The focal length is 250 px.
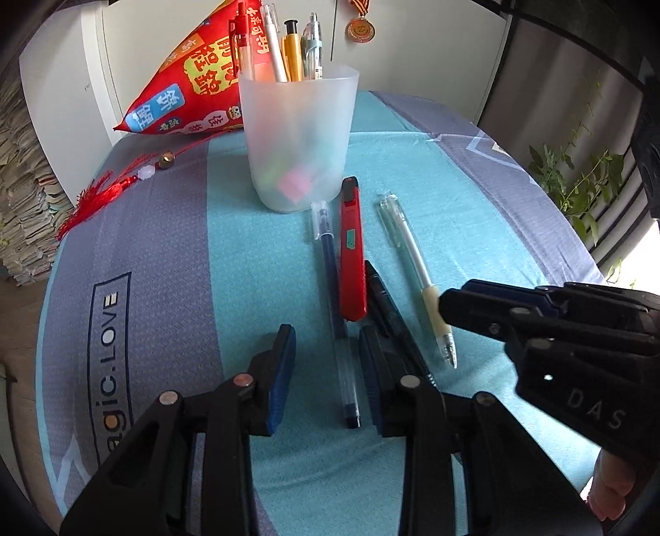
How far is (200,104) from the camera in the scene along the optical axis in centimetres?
17.4

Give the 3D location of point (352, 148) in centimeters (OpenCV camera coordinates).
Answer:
(2.0, -11.8, 22.7)

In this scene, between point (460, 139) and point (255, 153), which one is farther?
point (460, 139)

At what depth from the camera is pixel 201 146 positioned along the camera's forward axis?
8.65 inches

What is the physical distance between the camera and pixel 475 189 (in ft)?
0.71

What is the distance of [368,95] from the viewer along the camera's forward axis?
336 mm

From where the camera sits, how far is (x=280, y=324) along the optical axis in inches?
5.09

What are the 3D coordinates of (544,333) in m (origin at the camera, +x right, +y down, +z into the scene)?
(0.072, 0.022, 0.061)

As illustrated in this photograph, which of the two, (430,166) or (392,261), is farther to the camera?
(430,166)

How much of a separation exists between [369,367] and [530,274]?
16.8cm

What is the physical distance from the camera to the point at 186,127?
0.19m

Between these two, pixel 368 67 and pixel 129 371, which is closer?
pixel 129 371

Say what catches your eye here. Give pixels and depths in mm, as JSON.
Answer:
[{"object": "white pen", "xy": [413, 251], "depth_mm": 156}, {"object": "black pen", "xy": [382, 297], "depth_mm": 135}, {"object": "frosted cup", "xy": [299, 136], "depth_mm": 126}, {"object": "red utility knife", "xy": [353, 255], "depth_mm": 142}, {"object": "blue pen", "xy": [330, 268], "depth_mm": 150}, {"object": "table", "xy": [474, 185], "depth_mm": 219}]

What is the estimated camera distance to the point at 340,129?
135mm

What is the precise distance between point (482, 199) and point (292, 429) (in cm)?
24.3

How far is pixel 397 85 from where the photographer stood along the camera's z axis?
524 millimetres

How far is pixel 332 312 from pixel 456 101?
0.80 metres

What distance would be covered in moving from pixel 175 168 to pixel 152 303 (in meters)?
0.14
